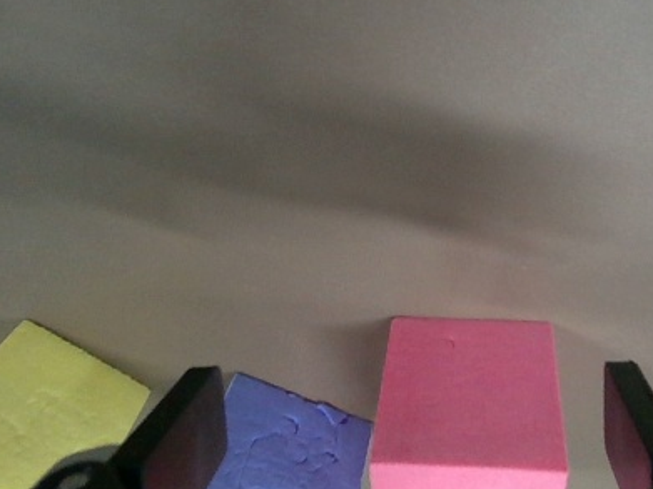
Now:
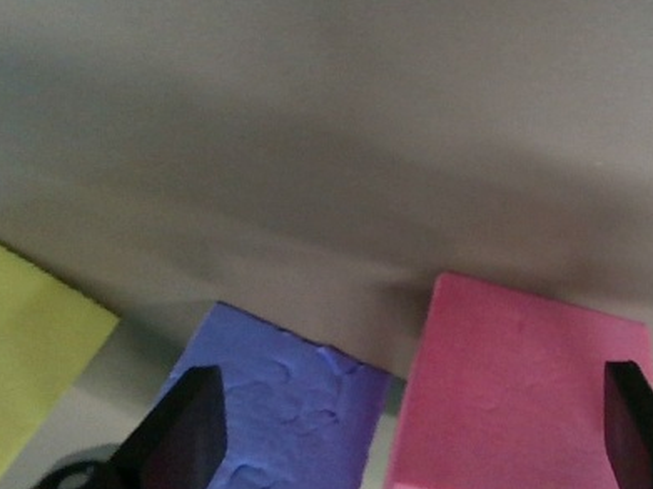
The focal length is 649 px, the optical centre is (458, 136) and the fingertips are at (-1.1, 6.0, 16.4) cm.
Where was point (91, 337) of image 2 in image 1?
[131, 406]
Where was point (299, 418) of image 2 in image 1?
[308, 459]
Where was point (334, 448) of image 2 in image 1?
[337, 480]
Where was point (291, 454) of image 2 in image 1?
[305, 487]
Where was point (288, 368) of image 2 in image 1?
[295, 421]
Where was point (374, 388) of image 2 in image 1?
[362, 434]
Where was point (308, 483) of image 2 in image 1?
out of view
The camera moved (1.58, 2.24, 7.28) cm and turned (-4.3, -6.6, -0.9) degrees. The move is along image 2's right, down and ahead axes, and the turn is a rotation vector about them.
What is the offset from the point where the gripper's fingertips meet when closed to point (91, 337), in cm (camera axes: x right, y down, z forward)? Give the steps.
In image 1: (131, 406)
Lens distortion: small
With the camera's turn undone = (131, 406) rotated by (4.3, 6.6, 0.9) degrees = (224, 335)
Parallax in x = 224 - 91 = 133 px
Pixels from centre = 224 - 458 = -234 px
Depth = (focal length · move right - pixels from centre · move ahead) / parallax = (649 · 1.58 - (-234) · 7.28) / 133 = (1025.42 - (-1703.52)) / 133 = 2728.94 / 133 = 20.5 cm
Right of the camera ≈ -11.7 cm
Down from the camera ≈ 6.5 cm
From the fingertips = (right, down, depth) - fingertips = (-11.7, 6.5, 20.5) - (-1.1, 6.0, 16.4) = (-10.6, 0.5, 4.1) cm
Is that point where the fingertips would close? no
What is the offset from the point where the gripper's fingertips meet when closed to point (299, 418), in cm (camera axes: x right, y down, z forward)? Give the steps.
In image 1: (308, 459)
Lens distortion: small
With the camera's turn undone = (308, 459) rotated by (4.3, 6.6, 0.9) degrees = (384, 393)
Parallax in x = 384 - 299 = 85 px
Pixels from centre = 384 - 458 = -74 px
Depth = (focal length · move right - pixels from centre · move ahead) / parallax = (649 · 1.58 - (-74) · 7.28) / 85 = (1025.42 - (-538.72)) / 85 = 1564.14 / 85 = 18.4 cm
Right of the camera = (x - centre x) · depth / focal length = (299 - 458) · 18.4 / 649 = -4.5 cm
Down from the camera = (y - centre y) · depth / focal length = (418 - 136) · 18.4 / 649 = 8.0 cm
From the fingertips = (right, down, depth) - fingertips = (-4.5, 8.0, 18.4) - (-1.1, 6.0, 16.4) = (-3.4, 2.0, 2.0) cm
Is that point where the fingertips would close? no
